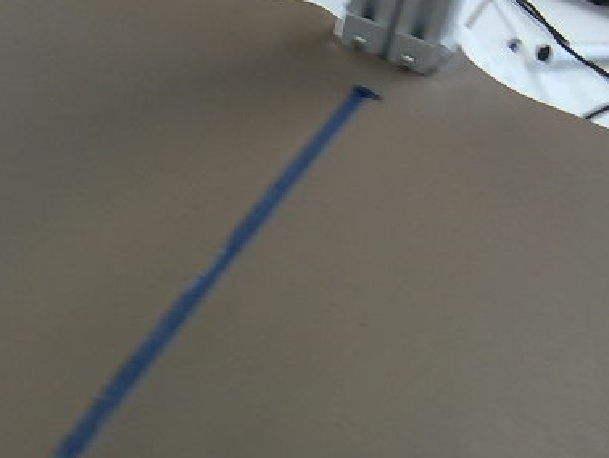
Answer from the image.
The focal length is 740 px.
### pixel x=360, y=184 vs pixel x=503, y=89, which is further away
pixel x=503, y=89

### What is the distance between the camera and pixel x=42, y=316? No need to be exact.
approx. 0.32 meters

### Now find how far pixel x=113, y=78 is from pixel x=360, y=184. No need to be exact.
approx. 0.16 meters

### what is distance of pixel x=398, y=410 to the camera
No need to be exact.
approx. 0.31 meters

